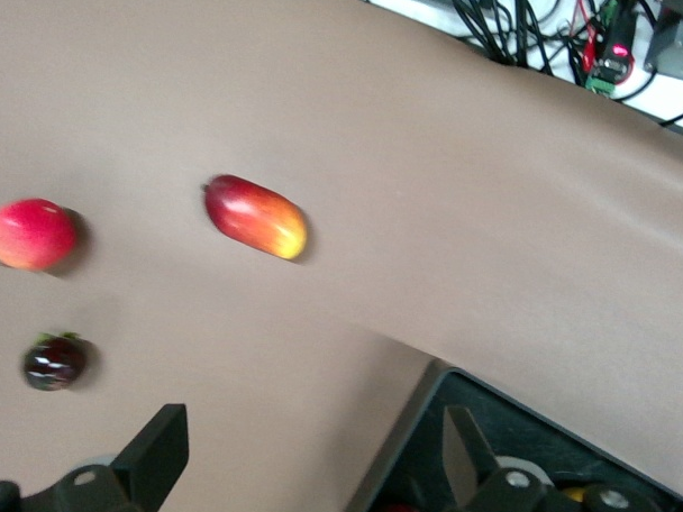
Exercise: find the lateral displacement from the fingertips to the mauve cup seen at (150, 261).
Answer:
I don't see a mauve cup.
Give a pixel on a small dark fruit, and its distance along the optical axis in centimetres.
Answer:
(54, 362), 46.3 cm
